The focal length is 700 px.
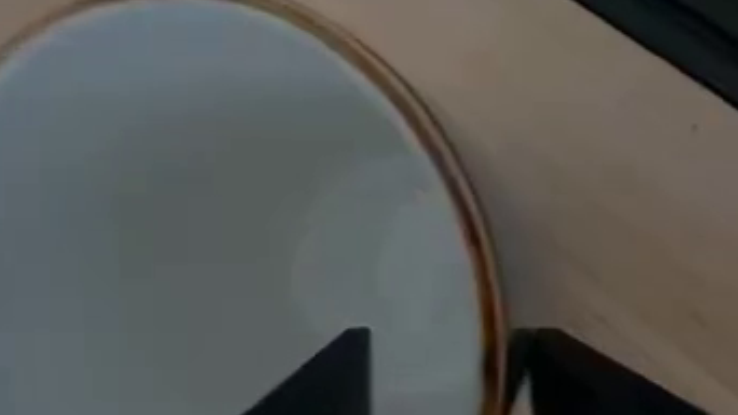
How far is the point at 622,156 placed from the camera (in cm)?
18.4

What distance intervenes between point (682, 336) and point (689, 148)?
49 mm

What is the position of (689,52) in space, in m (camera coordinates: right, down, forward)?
(0.083, -0.040, 0.179)

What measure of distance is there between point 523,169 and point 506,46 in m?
0.035

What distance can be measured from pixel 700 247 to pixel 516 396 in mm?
63

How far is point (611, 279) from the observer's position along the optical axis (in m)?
0.184

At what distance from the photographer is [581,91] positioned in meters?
0.189

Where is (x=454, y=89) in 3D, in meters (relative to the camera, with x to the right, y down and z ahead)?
(0.025, -0.034, 0.202)

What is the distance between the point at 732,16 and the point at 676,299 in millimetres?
74

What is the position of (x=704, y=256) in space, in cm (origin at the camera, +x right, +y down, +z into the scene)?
(8.7, 1.3, 17.6)

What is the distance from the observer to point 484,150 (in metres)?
0.198

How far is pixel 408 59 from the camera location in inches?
8.18

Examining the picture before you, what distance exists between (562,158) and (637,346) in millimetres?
54

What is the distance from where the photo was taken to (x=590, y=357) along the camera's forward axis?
0.091 meters

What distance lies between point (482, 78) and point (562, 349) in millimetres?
120

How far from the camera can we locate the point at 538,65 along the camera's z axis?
0.194 m

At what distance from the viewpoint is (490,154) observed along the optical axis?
0.197 metres

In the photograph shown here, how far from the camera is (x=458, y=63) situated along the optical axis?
20.2 centimetres
